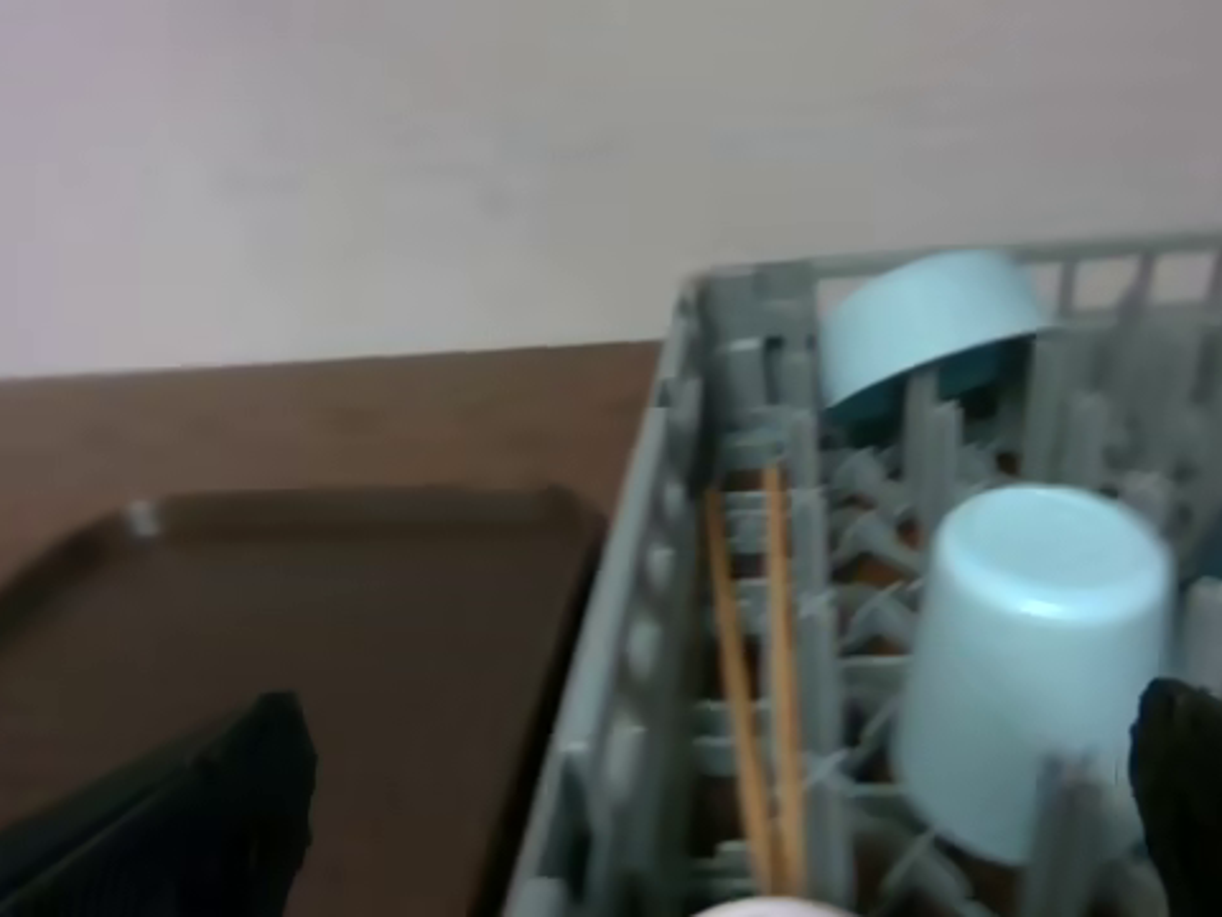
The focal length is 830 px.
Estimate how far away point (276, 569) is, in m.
0.420
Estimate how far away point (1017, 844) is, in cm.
21.8
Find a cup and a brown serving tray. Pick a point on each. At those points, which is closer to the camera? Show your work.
Cup: at (1042, 640), depth ≈ 19.4 cm
Brown serving tray: at (372, 599), depth ≈ 39.1 cm
Depths: 19.4 < 39.1
Answer: cup
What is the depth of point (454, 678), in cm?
34.1
